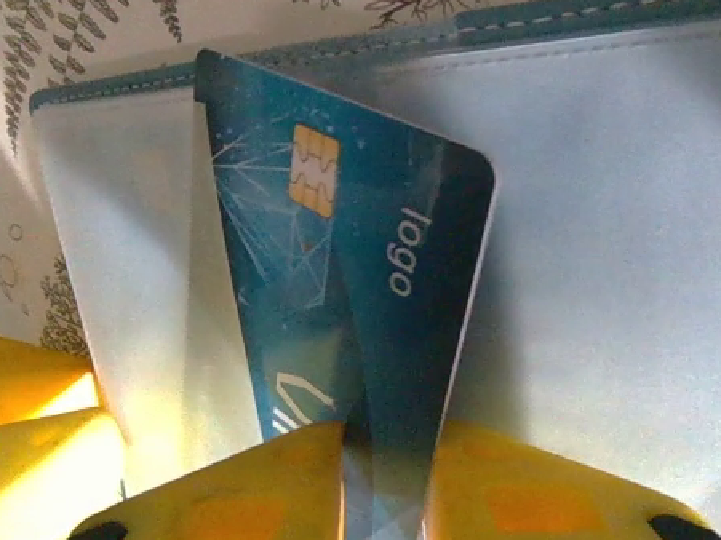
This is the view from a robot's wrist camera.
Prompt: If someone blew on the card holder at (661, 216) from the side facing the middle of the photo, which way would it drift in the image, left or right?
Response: right

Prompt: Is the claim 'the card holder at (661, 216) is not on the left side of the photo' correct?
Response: yes

